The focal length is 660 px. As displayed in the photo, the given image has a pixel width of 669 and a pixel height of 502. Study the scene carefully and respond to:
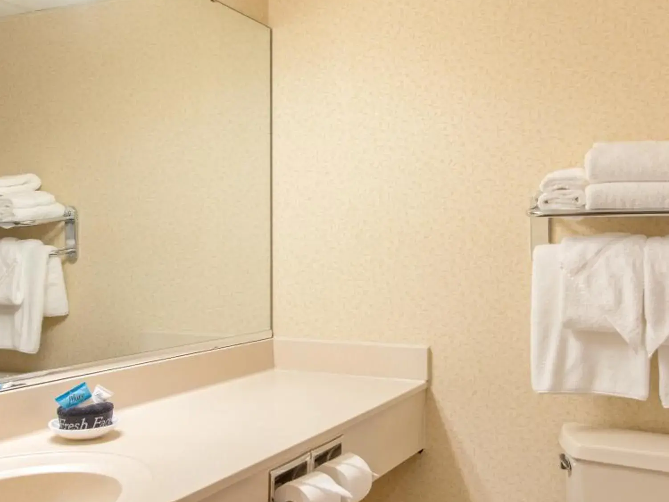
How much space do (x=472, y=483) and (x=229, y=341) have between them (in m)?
0.83

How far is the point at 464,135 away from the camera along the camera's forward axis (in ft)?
6.14

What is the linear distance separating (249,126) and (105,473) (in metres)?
1.23

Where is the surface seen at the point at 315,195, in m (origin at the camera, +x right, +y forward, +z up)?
(-0.05, 2.11, 0.17)

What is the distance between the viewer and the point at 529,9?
1.79 m

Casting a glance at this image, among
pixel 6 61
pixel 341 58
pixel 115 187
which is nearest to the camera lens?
pixel 6 61

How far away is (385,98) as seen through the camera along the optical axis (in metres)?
1.99

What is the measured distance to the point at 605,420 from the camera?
1686 mm

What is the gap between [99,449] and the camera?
1.32 metres

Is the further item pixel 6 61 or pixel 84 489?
pixel 6 61

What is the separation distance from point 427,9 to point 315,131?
1.64 feet

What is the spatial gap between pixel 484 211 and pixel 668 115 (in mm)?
537

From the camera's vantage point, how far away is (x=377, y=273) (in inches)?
78.8

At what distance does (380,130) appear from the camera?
200cm

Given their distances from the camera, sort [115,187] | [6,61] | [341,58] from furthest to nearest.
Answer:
1. [341,58]
2. [115,187]
3. [6,61]

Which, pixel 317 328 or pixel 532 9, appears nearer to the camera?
pixel 532 9

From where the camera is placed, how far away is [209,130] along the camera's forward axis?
6.63 feet

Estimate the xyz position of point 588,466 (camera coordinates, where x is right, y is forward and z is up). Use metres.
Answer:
(0.62, 1.54, -0.52)

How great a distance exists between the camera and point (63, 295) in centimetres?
161

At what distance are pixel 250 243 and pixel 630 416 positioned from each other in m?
1.22

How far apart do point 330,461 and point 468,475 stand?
0.61m

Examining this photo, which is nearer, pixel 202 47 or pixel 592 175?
pixel 592 175

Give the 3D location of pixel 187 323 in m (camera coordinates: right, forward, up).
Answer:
(-0.41, 1.93, -0.21)
